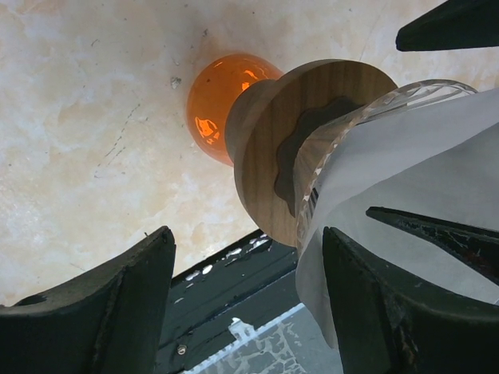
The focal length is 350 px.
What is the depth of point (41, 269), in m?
0.29
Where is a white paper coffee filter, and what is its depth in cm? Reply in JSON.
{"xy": [463, 160], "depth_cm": 13.0}
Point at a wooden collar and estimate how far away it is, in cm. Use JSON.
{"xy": [279, 120], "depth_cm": 15.4}
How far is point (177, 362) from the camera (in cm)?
37.8
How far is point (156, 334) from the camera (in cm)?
12.1
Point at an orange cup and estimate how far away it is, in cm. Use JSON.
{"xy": [216, 96], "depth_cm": 24.4}
